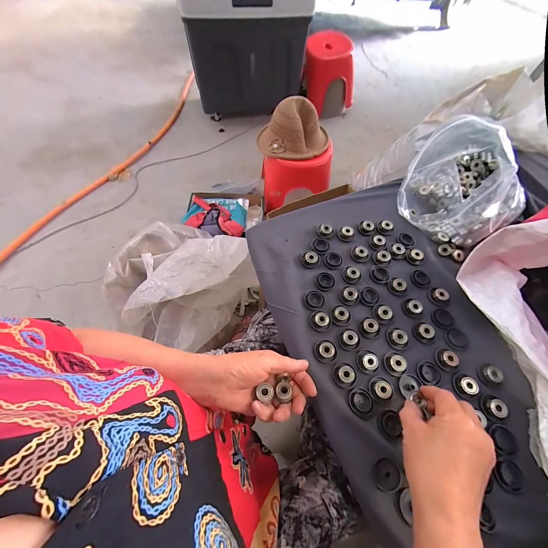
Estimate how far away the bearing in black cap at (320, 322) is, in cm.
37.5
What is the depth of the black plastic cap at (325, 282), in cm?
40.9
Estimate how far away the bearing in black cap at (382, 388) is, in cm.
33.1
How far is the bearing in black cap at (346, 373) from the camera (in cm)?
33.9
